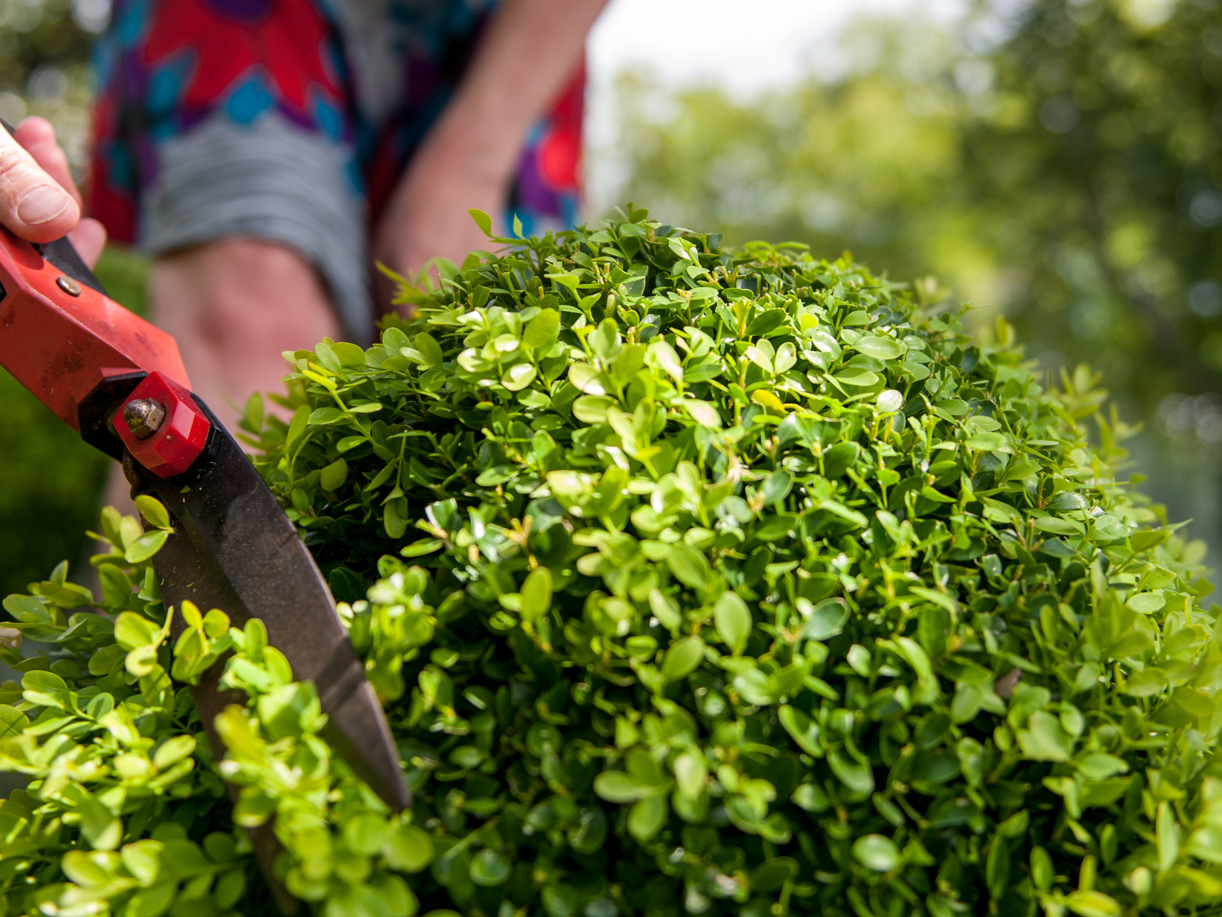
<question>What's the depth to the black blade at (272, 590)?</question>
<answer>About 0.447m from the camera.</answer>
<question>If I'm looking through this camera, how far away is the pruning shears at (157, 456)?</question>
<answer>Looks like 0.480m.</answer>
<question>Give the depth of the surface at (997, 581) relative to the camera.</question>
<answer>That's 0.441m.</answer>
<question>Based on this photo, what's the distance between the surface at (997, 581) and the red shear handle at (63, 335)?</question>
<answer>~0.345m</answer>
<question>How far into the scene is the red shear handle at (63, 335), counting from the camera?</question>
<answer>That's 0.497m.</answer>
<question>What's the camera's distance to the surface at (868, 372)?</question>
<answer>I'd estimate 0.472m.</answer>
